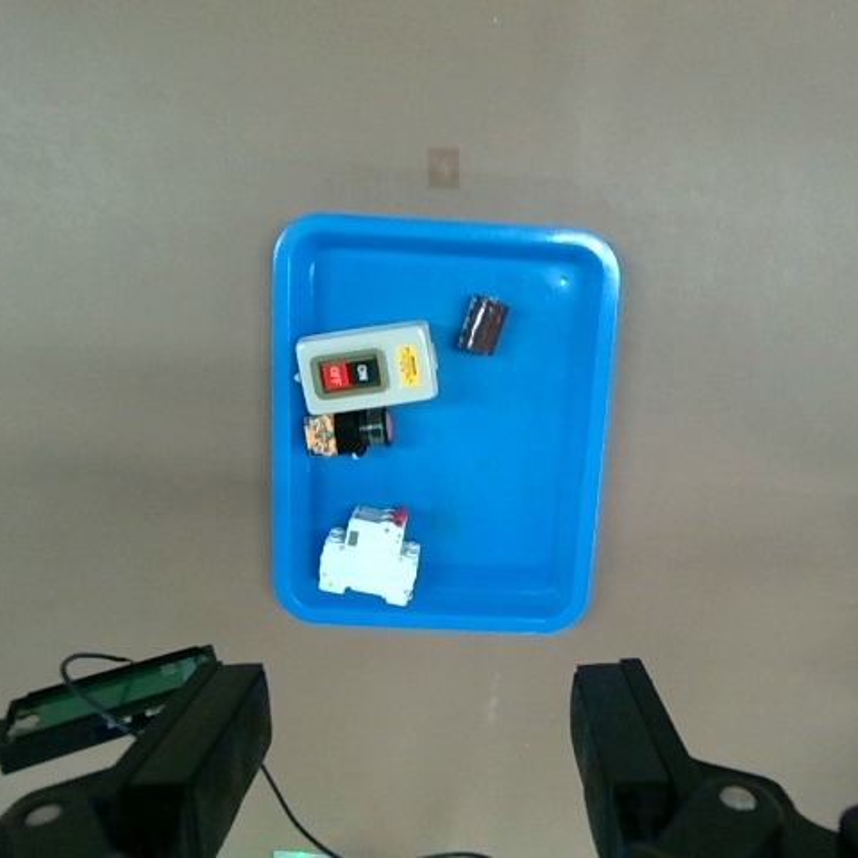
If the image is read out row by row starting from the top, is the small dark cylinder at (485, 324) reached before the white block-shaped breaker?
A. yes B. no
A. yes
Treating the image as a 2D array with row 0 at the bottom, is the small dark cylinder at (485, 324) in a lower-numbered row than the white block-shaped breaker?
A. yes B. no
B. no
